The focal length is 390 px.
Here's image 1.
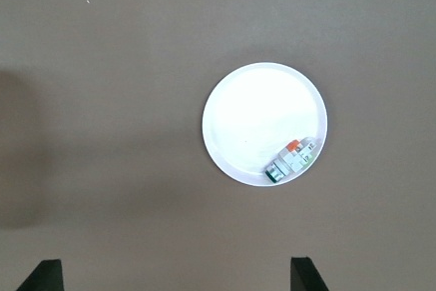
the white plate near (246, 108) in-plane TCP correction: right 0.079 m / up 0.035 m
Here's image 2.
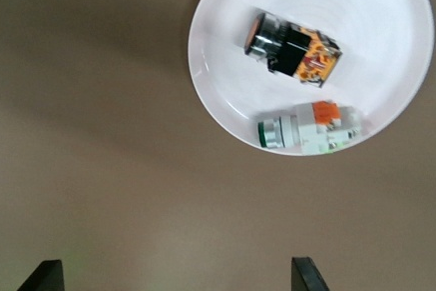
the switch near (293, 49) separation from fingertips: 0.183 m
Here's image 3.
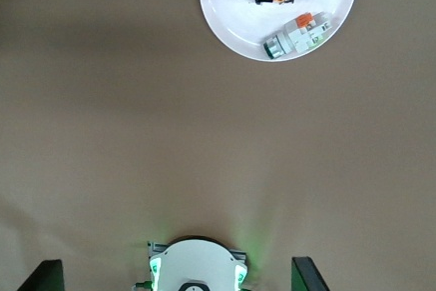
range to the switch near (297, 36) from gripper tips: 0.363 m
